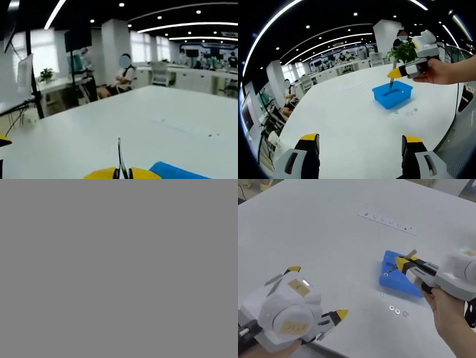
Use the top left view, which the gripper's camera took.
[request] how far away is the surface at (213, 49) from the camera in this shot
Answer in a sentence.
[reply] The camera's distance to the surface at (213, 49) comes out to 437.8 cm.
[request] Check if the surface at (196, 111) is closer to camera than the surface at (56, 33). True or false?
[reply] True
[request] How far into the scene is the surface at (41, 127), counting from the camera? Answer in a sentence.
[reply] From the viewpoint of this photo, the surface at (41, 127) is 51.7 cm away.
